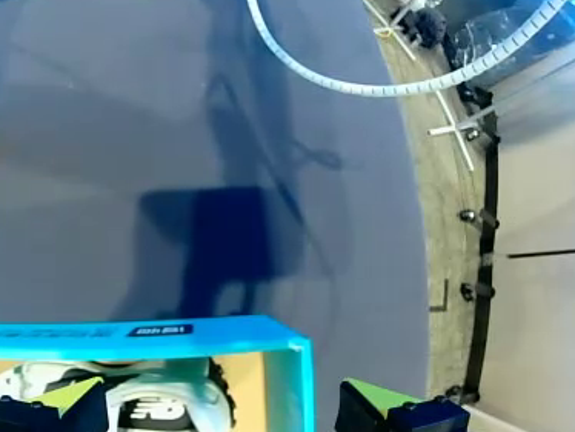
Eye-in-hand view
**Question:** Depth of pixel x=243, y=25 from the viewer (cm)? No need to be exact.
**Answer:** 42 centimeters

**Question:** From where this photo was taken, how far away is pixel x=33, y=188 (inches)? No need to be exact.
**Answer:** 12 inches

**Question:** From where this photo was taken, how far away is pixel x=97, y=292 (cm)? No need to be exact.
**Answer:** 30 centimeters

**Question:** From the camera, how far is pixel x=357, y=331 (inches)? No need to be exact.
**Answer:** 15 inches

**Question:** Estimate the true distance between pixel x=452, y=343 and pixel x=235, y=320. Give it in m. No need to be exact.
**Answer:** 1.41 meters

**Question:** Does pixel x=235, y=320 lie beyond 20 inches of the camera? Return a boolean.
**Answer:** false

